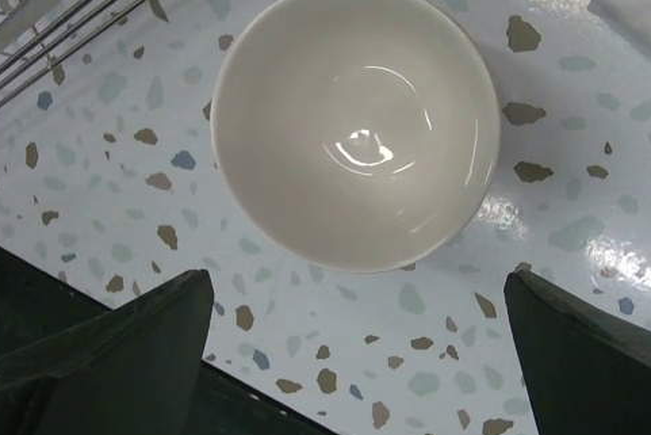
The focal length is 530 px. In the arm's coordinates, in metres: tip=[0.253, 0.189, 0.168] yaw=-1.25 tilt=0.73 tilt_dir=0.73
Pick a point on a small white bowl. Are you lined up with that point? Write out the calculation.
Small white bowl: pixel (357, 123)
Where the gripper would land if lowered straight down: (429, 211)
Offset right in the image ≈ -0.044 m
Offset up in the image ≈ 0.036 m
Image right, in the arm's axes = (cos(yaw), sin(yaw)) = (cos(-1.25), sin(-1.25)) = (0.315, -0.949)
Image up, in the arm's axes = (-sin(yaw), cos(yaw)) = (0.949, 0.315)
Move = offset right · image right + offset up · image up = -0.044 · (0.315, -0.949) + 0.036 · (0.949, 0.315) = (0.020, 0.053) m
New position = tip + move = (0.253, 0.189) + (0.020, 0.053) = (0.273, 0.242) m
Length of the move = √(0.020² + 0.053²) = 0.057 m
Lined up (within 0.02 m)? 0.057 ≥ 0.02, so no
